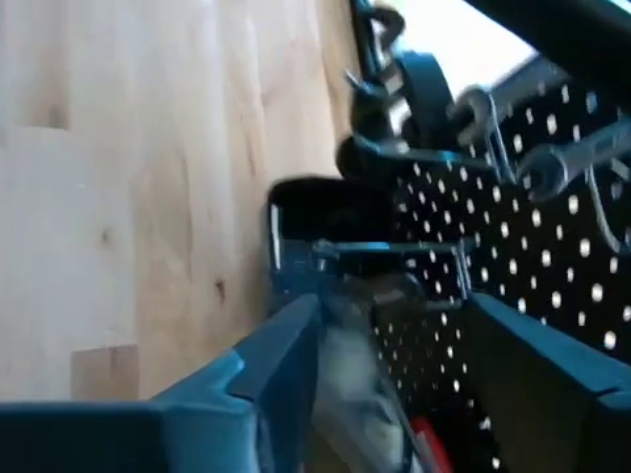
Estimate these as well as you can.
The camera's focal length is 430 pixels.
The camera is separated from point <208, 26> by 0.463 m.
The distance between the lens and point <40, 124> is 0.363 m.
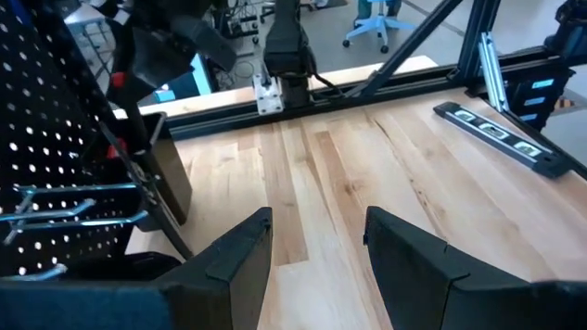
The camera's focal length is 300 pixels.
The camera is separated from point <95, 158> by 0.347 m.
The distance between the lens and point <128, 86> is 0.290 m.
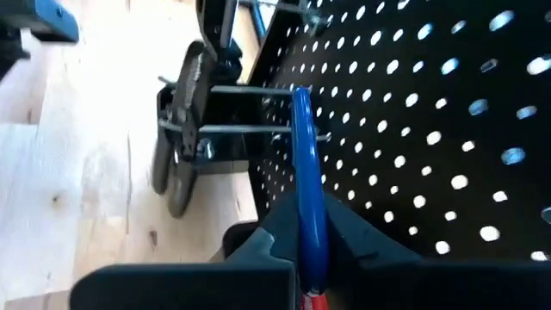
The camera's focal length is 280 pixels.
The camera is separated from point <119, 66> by 0.394 m.
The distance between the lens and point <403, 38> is 0.170 m.
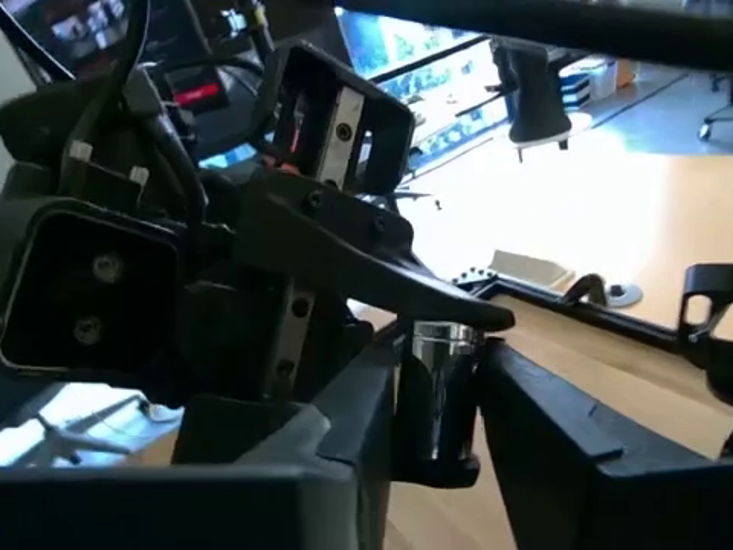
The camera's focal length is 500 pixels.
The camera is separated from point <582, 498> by 0.058 m.
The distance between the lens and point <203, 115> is 1.030 m.
